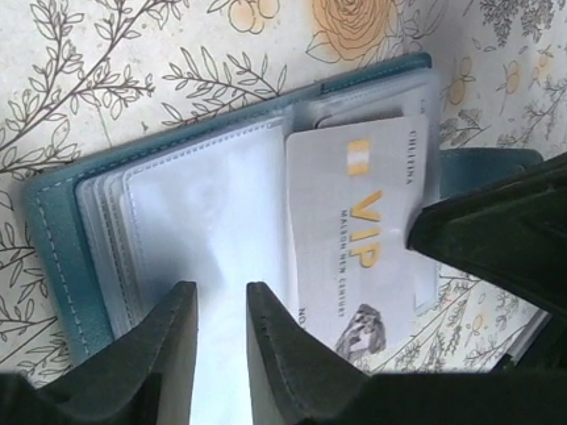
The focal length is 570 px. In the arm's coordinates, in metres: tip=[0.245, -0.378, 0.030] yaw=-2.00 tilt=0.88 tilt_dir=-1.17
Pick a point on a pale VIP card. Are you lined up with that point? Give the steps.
Pale VIP card: pixel (355, 163)
Spot straight below the gripper: (201, 277)
Error right in the picture ≈ 0.060 m
Error up in the picture ≈ 0.025 m
Picture right, in the arm's axes = (cos(yaw), sin(yaw)) = (cos(-2.00), sin(-2.00)) = (-0.416, -0.909)
Picture up, in the arm's axes = (-sin(yaw), cos(yaw)) = (0.909, -0.416)
Move = error right × picture right + error up × picture up = 0.060 × (-0.416, -0.909) + 0.025 × (0.909, -0.416) = (-0.002, -0.065) m
New position = tip + move = (0.245, -0.378) + (-0.002, -0.065) = (0.243, -0.443) m
Distance to move = √((-0.002)² + (-0.065)²) = 0.065 m
Lined up (within 0.02 m)? 0.065 ≥ 0.02, so no
